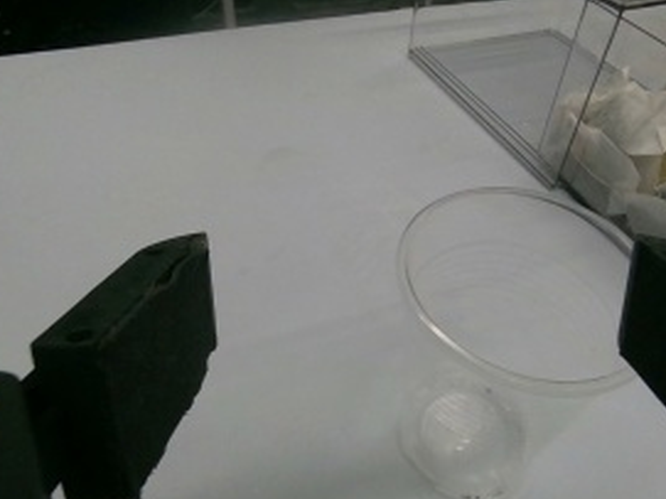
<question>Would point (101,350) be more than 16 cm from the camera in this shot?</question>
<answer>No</answer>
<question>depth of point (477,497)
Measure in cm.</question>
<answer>18.5</answer>
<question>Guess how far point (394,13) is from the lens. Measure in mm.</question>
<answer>486</answer>
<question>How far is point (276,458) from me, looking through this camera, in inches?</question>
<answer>7.7</answer>
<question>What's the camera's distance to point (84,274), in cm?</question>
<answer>25.3</answer>
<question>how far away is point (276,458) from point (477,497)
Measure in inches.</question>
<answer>2.8</answer>
